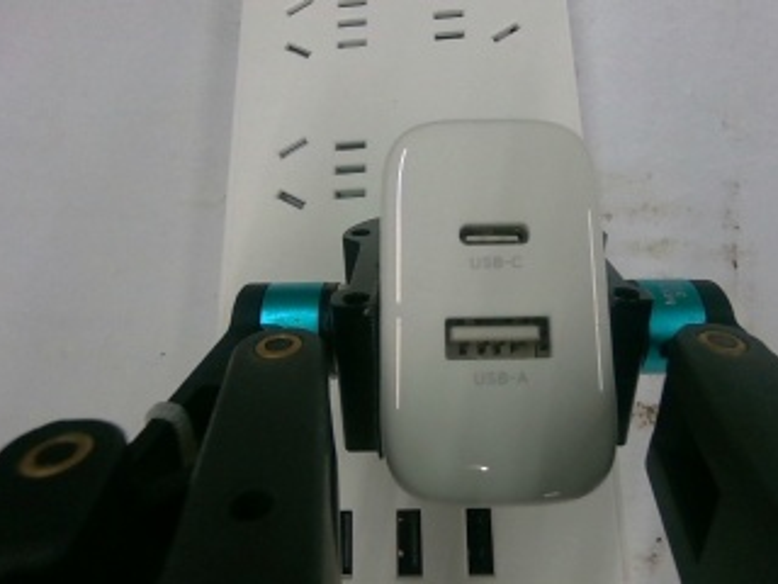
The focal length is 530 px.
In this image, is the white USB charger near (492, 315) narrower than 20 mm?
No
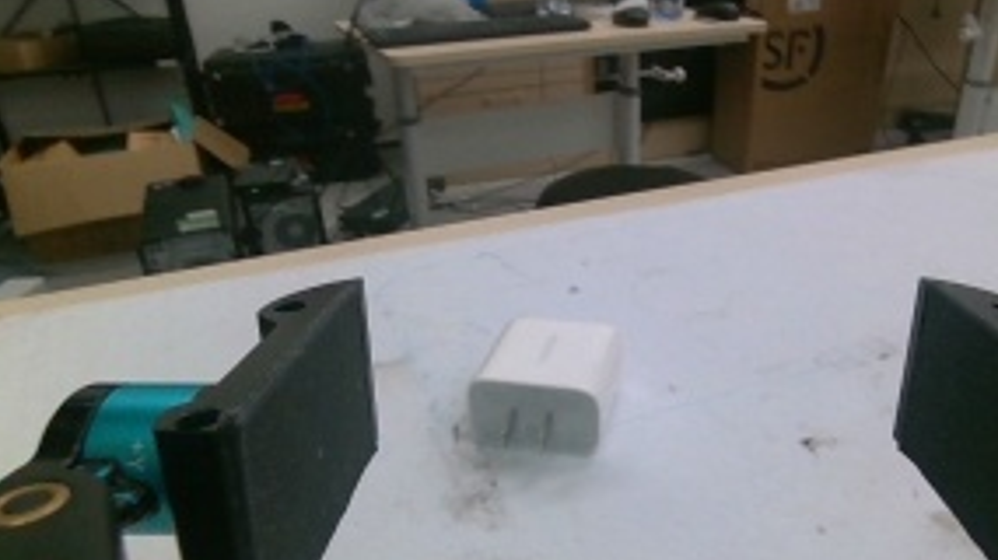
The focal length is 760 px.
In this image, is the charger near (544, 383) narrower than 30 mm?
No
